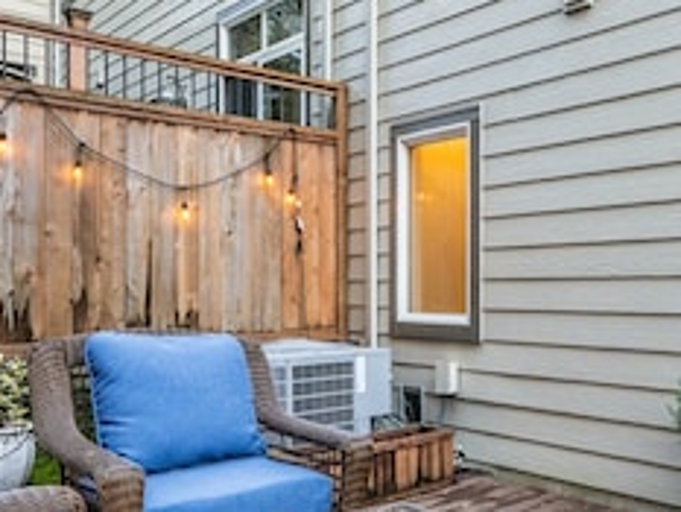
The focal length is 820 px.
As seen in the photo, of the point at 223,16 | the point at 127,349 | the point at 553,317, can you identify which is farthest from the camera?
the point at 223,16

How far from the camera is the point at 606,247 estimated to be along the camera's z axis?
3.95 meters

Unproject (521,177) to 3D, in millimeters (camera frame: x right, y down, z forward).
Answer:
(1025, -441, 4487)

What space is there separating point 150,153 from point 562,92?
2.41 meters

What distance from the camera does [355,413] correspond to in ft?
15.7

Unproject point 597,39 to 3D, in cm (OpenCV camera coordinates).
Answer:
(131, -110, 402)

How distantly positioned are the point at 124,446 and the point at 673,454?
231cm

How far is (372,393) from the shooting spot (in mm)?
4873

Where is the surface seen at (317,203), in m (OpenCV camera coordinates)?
(-0.10, -0.35, 5.72)

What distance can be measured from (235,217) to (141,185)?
1.88 feet

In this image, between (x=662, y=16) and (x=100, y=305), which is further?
(x=100, y=305)

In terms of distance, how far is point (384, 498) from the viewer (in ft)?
14.1

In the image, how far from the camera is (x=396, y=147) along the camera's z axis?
547 centimetres

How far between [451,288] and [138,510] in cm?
290

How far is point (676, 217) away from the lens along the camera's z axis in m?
3.59

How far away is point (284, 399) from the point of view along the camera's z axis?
4.55m

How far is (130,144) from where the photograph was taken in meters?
5.09

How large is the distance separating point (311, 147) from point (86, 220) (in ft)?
4.85

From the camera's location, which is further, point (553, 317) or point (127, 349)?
point (553, 317)

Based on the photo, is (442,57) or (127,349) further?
(442,57)

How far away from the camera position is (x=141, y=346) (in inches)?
129

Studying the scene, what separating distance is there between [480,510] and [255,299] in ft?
6.99

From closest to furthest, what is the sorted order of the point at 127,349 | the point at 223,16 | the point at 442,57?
the point at 127,349 < the point at 442,57 < the point at 223,16
